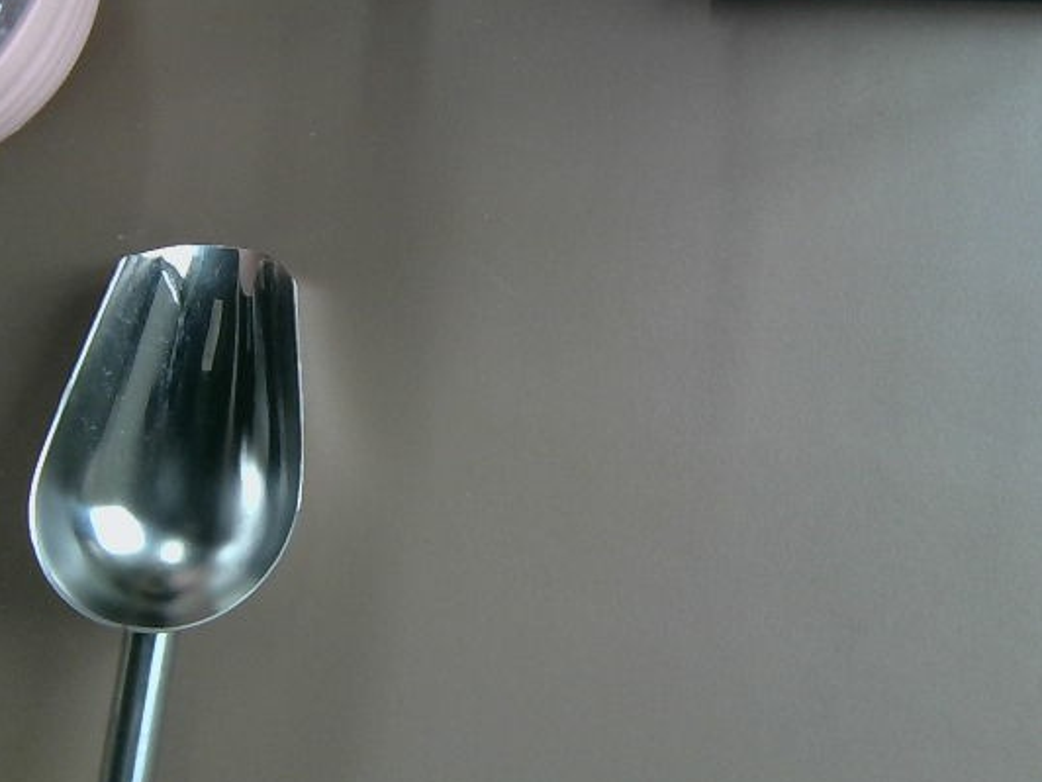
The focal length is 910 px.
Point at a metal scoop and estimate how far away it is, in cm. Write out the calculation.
Pixel: (175, 438)
Endpoints: (34, 477), (273, 567)
Apparent size = sqrt((273 - 34)**2 + (567 - 477)**2) = 255 px
Physical size ~ 9.3 cm
Depth = focal length * physical size / apparent size = 910 * 9.3 / 255 = 33.2 cm
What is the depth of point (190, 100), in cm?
37.6
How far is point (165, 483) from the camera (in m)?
0.346
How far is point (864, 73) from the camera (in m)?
0.376
